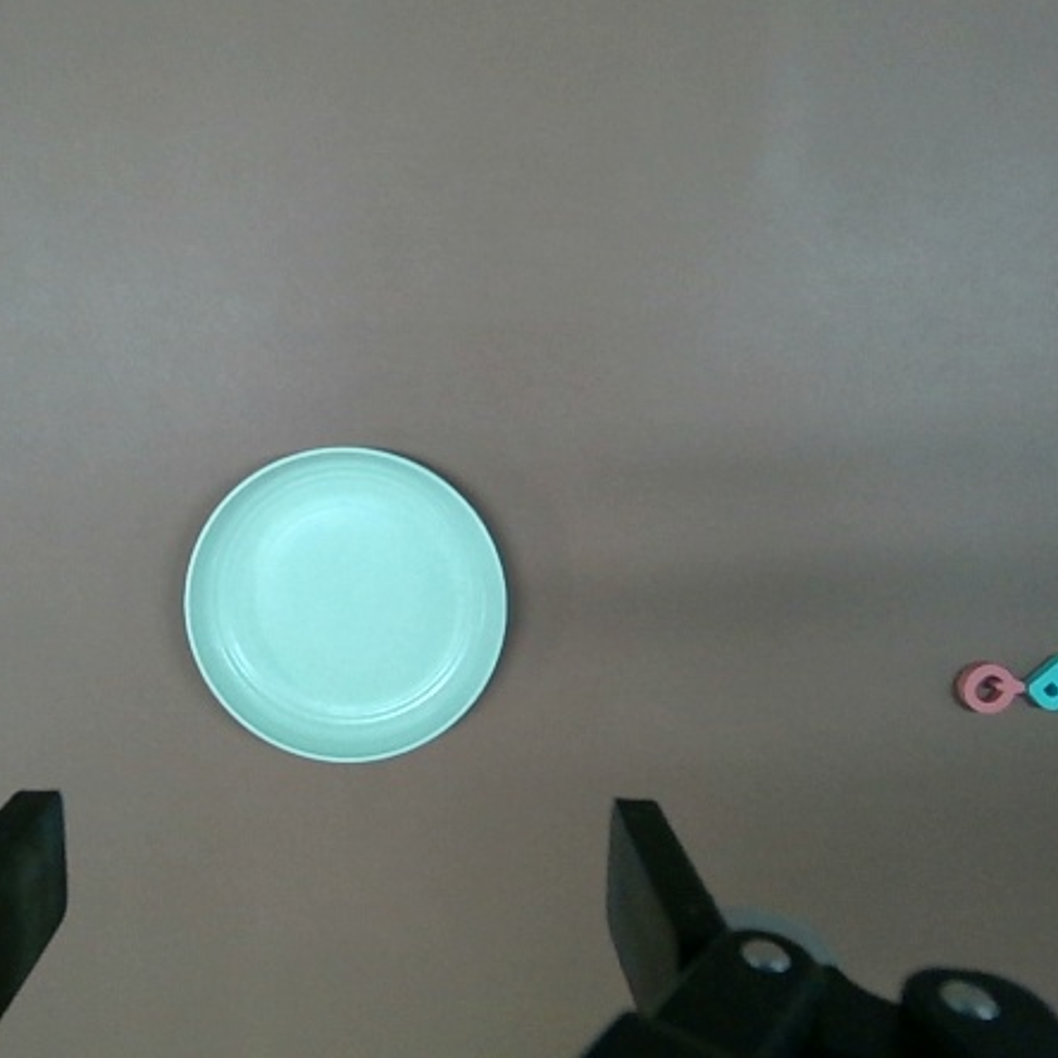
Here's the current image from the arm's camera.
Tell me how wide the mint plate near (344,601) is.
[a] 13.8 centimeters [b] 20.1 centimeters
Answer: b
distance from camera to the mint plate near (344,601)?
[a] 123.4 centimeters [b] 59.1 centimeters
Answer: b
